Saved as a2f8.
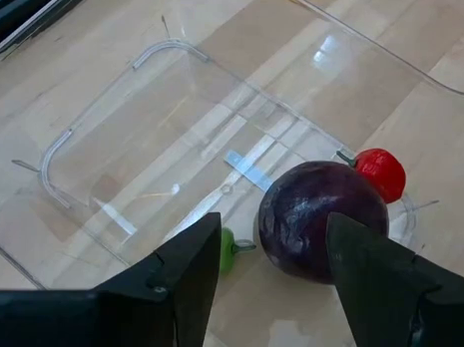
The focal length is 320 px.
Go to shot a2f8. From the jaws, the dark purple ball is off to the right as seen in the photo.
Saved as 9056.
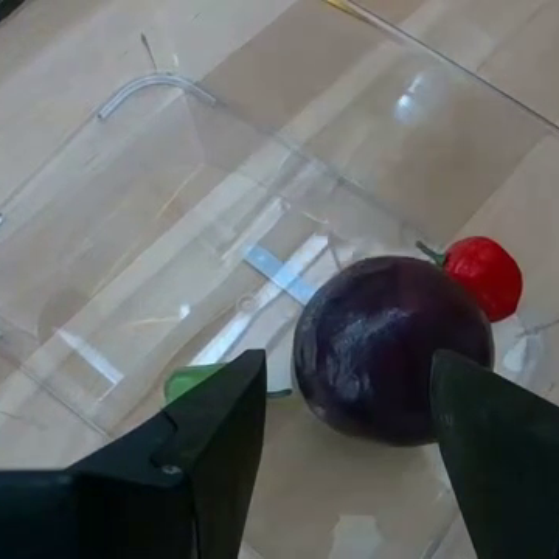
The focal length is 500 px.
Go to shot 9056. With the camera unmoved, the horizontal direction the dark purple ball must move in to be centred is left.
